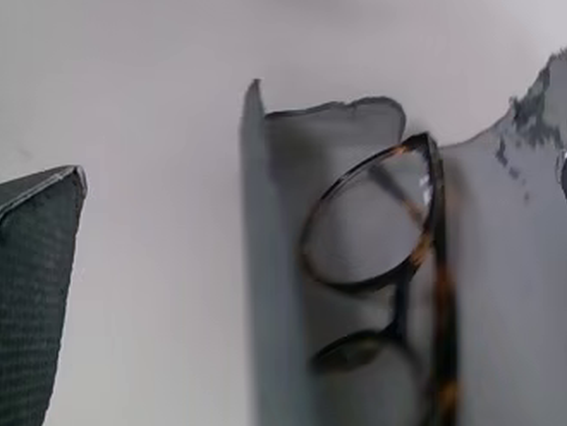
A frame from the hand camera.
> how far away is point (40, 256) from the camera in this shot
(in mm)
Point (40, 256) is at a depth of 82 millimetres.
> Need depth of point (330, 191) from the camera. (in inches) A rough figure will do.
Measured from the camera, point (330, 191) is 9 inches away.
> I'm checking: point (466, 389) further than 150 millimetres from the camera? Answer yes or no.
Yes.
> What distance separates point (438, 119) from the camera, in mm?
Looking through the camera, point (438, 119) is about 257 millimetres away.
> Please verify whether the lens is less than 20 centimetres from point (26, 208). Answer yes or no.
Yes.
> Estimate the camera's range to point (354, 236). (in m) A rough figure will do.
The distance between the lens and point (354, 236) is 0.23 metres.
